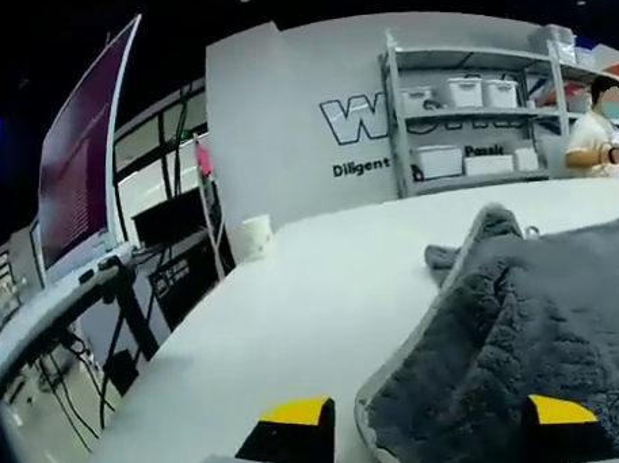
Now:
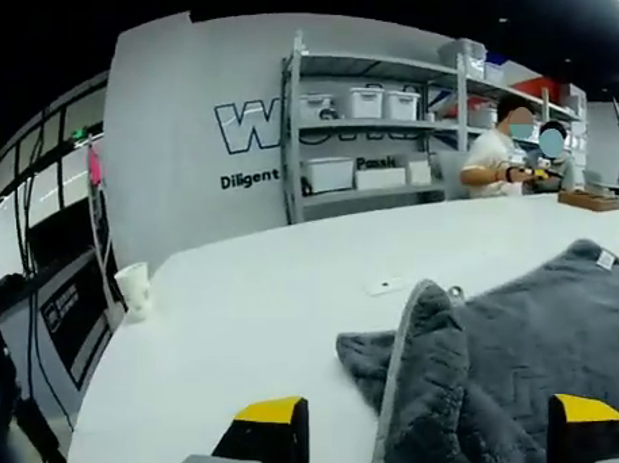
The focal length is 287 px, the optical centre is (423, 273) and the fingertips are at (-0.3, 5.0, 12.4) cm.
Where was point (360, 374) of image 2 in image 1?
[438, 267]
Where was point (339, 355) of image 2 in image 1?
[424, 258]
